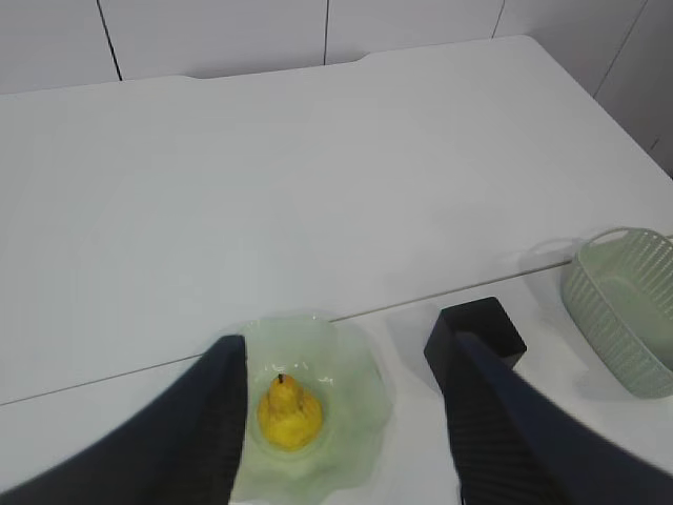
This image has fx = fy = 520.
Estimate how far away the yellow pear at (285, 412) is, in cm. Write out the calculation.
Real size ~ 7.1 cm
Edge pixels: (266, 393), (312, 439)
Apparent size = sqrt((312 - 266)**2 + (439 - 393)**2) = 65 px
Depth = focal length * real size / apparent size = 520 * 7.1 / 65 = 56.8 cm
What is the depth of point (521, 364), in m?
0.678
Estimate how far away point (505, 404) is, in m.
0.087
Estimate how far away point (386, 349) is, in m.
0.677
